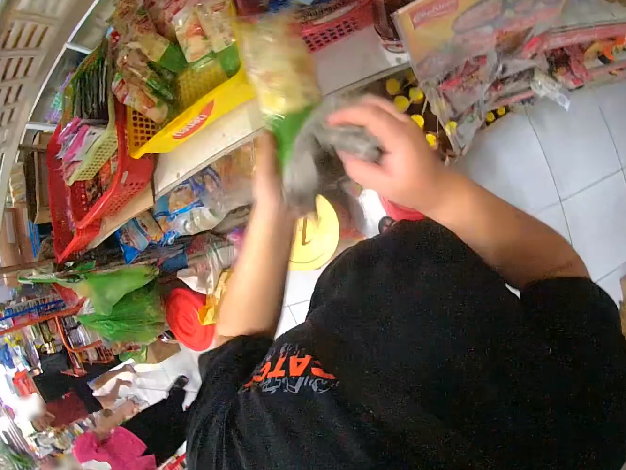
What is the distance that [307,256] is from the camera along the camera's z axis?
3.597 feet

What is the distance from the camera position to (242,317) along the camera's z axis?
36.3 cm

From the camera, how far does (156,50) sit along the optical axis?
1.385ft

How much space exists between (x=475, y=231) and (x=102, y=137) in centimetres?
61.7

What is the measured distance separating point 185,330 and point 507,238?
58.34 inches

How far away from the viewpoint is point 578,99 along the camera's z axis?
2.845 ft

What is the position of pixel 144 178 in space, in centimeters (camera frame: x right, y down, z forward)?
(-35.9, -10.9, 52.3)

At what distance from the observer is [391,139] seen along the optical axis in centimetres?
21.3

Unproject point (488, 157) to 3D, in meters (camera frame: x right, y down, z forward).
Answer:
(0.843, -0.370, 1.167)

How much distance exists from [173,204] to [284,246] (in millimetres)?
691

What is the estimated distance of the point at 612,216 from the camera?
98.1cm

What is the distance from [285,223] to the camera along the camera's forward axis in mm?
339

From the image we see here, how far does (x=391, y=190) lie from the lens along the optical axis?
238mm

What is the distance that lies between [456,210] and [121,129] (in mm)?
565

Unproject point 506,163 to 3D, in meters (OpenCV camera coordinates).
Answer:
(0.923, -0.337, 1.128)

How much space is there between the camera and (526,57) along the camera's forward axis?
28.3 cm
